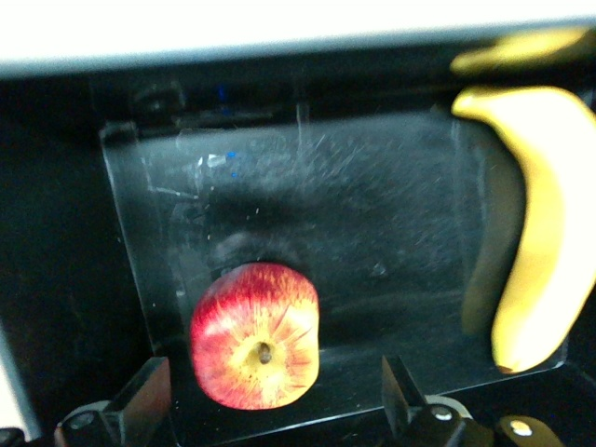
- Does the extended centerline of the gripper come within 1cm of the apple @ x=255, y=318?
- no
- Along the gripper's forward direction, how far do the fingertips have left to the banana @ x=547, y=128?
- 53mm
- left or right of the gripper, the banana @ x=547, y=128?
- right
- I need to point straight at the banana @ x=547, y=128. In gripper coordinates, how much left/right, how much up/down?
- 153mm to the right and 116mm up
